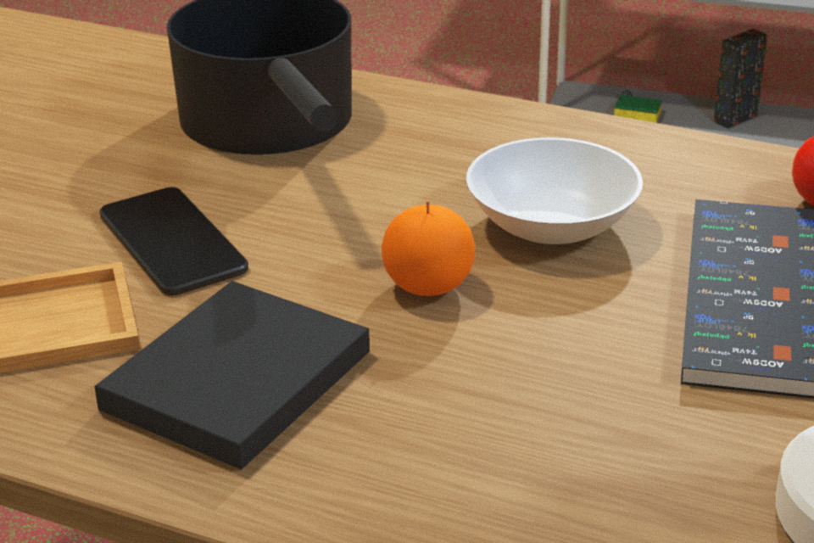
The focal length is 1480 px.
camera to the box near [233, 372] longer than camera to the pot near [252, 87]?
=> No
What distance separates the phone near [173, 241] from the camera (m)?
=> 1.20 m
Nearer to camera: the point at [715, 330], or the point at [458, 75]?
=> The point at [715, 330]
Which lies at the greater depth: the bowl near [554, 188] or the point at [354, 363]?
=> The bowl near [554, 188]
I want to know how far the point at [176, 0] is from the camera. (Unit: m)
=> 3.57 m
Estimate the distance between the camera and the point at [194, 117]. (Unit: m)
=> 1.35 m
